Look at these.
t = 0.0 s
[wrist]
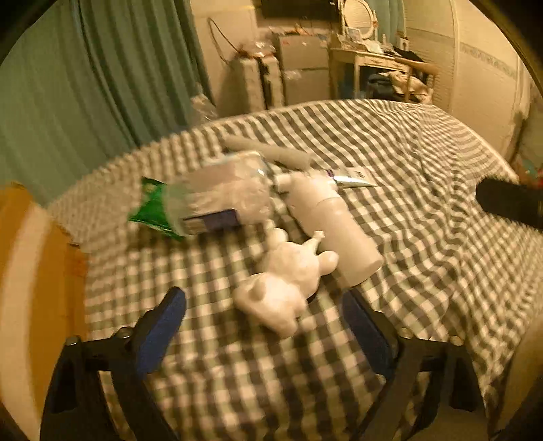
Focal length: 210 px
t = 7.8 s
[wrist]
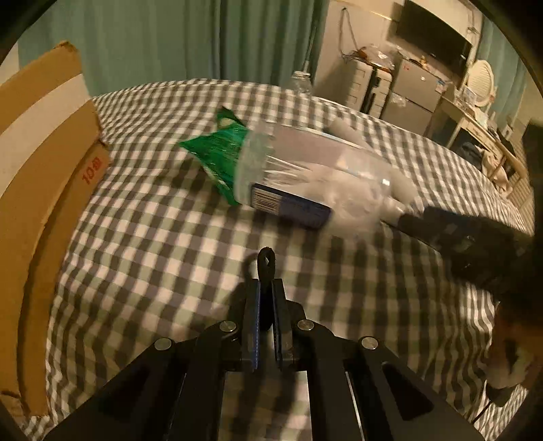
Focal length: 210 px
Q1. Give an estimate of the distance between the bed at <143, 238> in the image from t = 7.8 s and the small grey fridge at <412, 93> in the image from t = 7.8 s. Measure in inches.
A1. 64.1 inches

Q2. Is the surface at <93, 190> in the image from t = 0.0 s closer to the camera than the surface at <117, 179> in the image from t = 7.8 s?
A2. no

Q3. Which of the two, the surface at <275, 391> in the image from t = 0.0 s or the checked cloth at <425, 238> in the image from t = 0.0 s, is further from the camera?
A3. the checked cloth at <425, 238> in the image from t = 0.0 s

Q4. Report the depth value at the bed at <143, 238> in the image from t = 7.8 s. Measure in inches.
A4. 5.3 inches

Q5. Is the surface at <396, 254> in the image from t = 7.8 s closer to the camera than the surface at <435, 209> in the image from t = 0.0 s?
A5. yes

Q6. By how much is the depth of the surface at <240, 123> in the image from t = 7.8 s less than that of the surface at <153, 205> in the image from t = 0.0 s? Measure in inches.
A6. 1.0 inches

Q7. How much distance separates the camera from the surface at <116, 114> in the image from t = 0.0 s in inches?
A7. 49.0 inches

